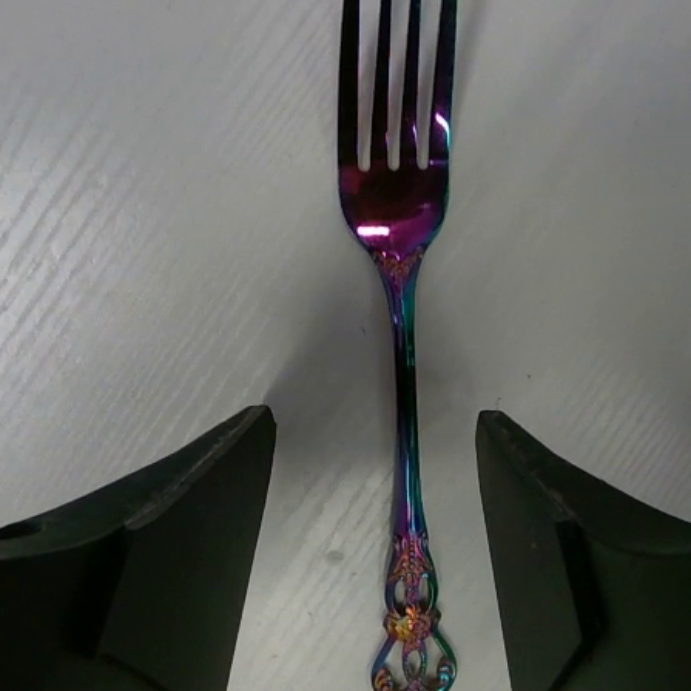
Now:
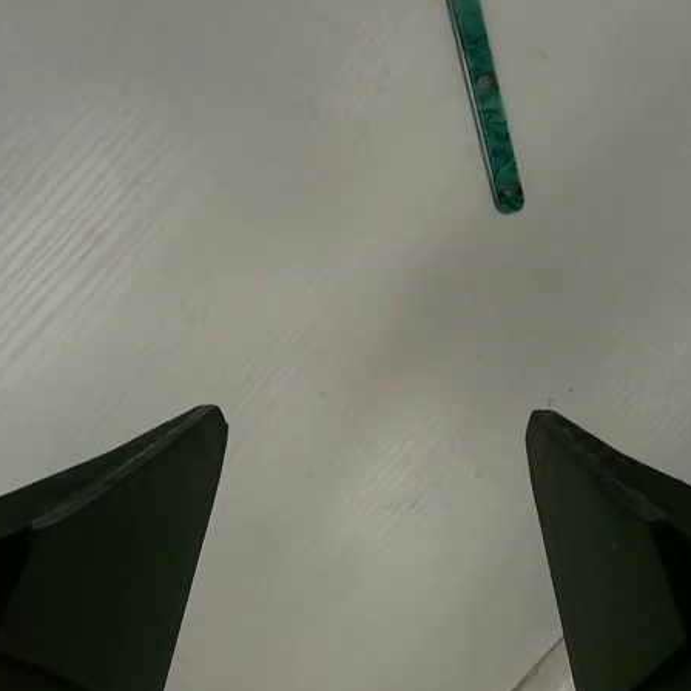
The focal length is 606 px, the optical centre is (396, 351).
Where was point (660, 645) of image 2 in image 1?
on the gripper
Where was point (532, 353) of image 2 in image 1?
out of view
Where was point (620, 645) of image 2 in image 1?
on the gripper
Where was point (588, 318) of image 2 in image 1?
out of view
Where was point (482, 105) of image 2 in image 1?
out of view
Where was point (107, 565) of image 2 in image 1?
on the gripper
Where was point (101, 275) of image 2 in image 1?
out of view
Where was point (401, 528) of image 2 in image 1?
out of view
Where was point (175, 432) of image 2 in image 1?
on the gripper
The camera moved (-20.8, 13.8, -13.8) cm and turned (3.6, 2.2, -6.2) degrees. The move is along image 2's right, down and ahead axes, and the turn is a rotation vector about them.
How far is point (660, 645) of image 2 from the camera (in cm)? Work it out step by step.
Match in image 1: it moves with the camera, so can't triangulate
Depth by eye ≈ 7.5 cm
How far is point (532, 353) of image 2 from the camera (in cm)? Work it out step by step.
Match in image 1: out of view, so can't triangulate
Depth by eye ≈ 29.4 cm
